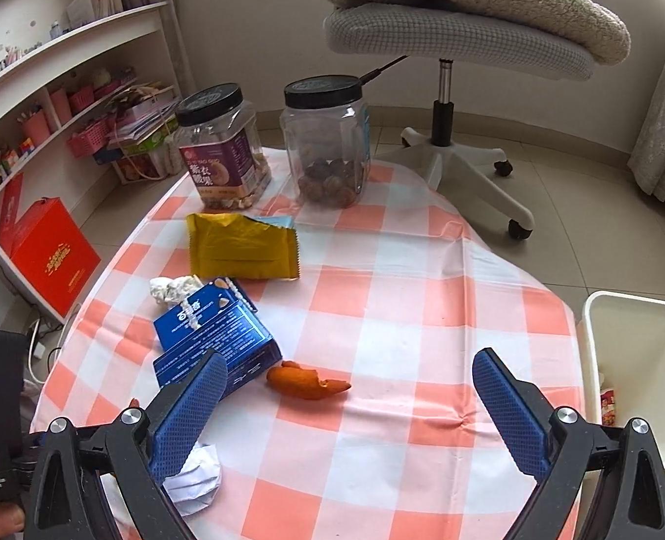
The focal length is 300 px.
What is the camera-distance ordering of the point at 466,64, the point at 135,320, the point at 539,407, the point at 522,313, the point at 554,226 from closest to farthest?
the point at 539,407 < the point at 522,313 < the point at 135,320 < the point at 554,226 < the point at 466,64

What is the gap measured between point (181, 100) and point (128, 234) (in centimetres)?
62.9

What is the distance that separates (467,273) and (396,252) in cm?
8.3

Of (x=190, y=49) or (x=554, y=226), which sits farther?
(x=190, y=49)

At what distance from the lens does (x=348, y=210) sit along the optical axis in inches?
15.19

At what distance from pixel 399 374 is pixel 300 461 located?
11.1 centimetres

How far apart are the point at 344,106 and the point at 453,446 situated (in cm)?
34.8

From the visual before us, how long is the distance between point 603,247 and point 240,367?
3.110 feet

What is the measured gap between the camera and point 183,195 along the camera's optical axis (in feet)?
1.549

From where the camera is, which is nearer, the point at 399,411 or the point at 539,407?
the point at 539,407

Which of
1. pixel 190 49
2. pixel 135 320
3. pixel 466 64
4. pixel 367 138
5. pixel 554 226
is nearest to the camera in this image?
pixel 135 320

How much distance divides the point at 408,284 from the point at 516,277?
0.122 metres

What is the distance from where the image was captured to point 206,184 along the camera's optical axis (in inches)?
15.49

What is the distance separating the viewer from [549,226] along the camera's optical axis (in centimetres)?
68.3

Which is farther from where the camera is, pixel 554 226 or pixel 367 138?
pixel 554 226

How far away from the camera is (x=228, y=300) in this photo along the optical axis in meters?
0.287

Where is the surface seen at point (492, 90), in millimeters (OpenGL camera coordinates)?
(613, 703, -905)

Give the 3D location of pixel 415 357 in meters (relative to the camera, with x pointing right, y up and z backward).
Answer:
(0.073, -0.078, -0.252)

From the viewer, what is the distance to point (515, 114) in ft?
3.099

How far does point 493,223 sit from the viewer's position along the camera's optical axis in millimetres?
708

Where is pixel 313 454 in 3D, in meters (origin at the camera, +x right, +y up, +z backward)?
(-0.017, -0.147, -0.208)

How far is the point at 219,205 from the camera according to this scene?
42.5cm

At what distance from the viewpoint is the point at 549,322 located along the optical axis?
9.77 inches
